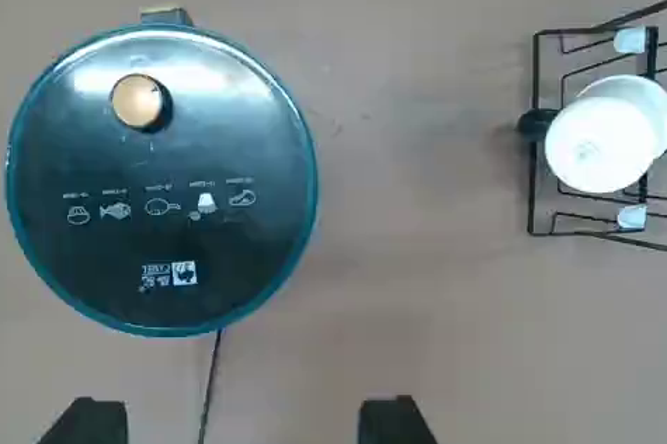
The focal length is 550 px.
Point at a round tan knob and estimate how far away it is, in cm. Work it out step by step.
Location: (138, 97)
Endpoints: (137, 75), (137, 128)
Apparent span = 128 - 75 = 53 px
Real span ≈ 3.2 cm
Distance from the camera = focal length × real span / apparent span = 550 × 3.2 / 53 = 33.2 cm
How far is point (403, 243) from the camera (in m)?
0.635
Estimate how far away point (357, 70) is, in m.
0.606
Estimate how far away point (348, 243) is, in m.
0.635
